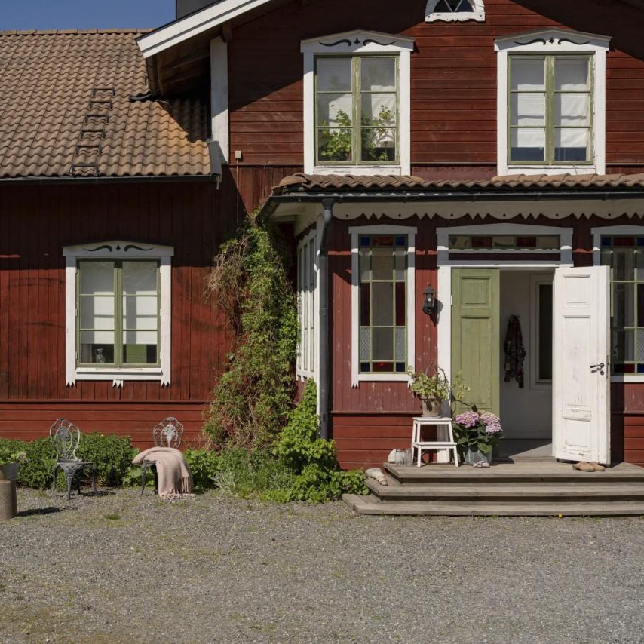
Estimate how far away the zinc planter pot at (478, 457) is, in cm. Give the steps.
Edge pixels: (464, 456), (491, 459)
Physical size ~ 31.3 cm
Apparent size = sqrt((491 - 464)**2 + (459 - 456)**2) = 27 px
Focal length ~ 940 px
Distance from the camera = focal length * physical size / apparent size = 940 * 31.3 / 27 = 1089.7 cm
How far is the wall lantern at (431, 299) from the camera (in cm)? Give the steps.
Edge pixels: (432, 286), (429, 317)
Physical size ~ 35.7 cm
Apparent size = sqrt((432 - 429)**2 + (317 - 286)**2) = 31 px
Distance from the camera = focal length * physical size / apparent size = 940 * 35.7 / 31 = 1082.5 cm
